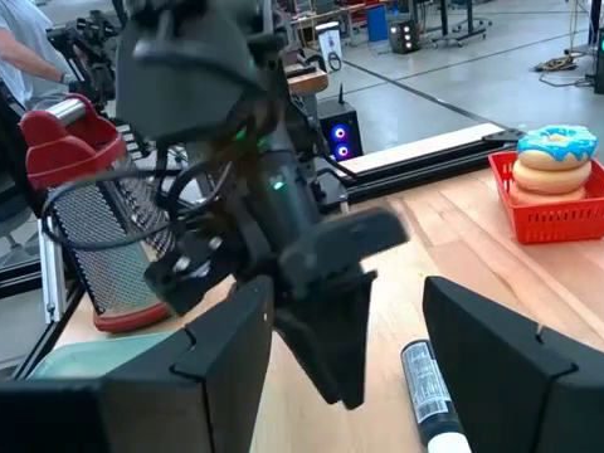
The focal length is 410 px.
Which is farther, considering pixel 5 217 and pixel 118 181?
pixel 5 217

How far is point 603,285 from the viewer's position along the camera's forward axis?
0.37 metres

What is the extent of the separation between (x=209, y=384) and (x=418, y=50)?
5772mm

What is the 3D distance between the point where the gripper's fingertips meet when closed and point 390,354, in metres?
0.28

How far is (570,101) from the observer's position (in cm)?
284.5

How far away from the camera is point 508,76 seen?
142.28 inches

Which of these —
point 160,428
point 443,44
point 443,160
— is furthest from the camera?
point 443,44

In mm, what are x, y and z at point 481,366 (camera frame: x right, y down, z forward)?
(34, 27, 76)

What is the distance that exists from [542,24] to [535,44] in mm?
865

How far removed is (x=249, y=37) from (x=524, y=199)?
0.41 meters

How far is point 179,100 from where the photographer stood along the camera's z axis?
173 millimetres

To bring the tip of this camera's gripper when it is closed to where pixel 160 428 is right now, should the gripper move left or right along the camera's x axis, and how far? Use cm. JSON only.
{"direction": "left", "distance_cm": 3.0}

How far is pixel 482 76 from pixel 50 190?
4.15 m

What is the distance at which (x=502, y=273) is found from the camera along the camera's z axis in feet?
1.38

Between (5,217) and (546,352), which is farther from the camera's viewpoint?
(5,217)

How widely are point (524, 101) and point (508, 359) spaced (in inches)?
139.27

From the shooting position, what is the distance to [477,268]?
0.43m

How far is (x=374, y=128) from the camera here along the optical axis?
311.2cm

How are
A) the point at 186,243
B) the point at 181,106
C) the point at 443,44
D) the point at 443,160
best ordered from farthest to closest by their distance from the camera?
the point at 443,44, the point at 443,160, the point at 186,243, the point at 181,106

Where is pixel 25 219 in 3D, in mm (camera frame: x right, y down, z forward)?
(-1554, -39, 2340)

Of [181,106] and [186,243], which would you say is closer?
[181,106]

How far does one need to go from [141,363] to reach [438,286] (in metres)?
0.07

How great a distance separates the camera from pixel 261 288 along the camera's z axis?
9.7 cm

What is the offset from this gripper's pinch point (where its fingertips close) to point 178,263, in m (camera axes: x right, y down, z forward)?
(-0.077, 0.001, 0.101)

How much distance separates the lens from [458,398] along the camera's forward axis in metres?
0.09

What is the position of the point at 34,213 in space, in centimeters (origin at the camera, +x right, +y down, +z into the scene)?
(-37.7, -1.9, 58.6)

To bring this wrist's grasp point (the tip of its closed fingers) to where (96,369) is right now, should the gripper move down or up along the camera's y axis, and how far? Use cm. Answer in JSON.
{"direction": "down", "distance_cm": 13.4}
